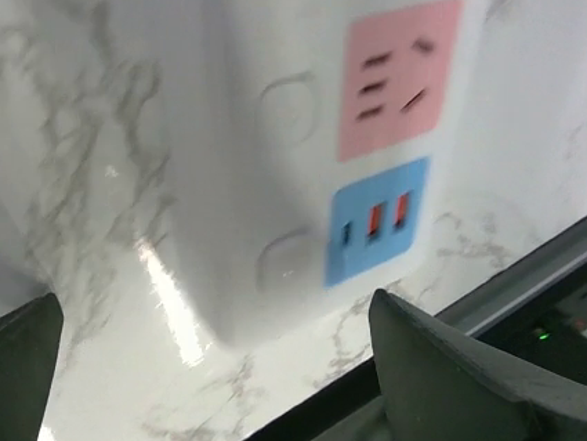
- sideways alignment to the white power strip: Right 22 millimeters.
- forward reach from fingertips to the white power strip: 21 millimeters.
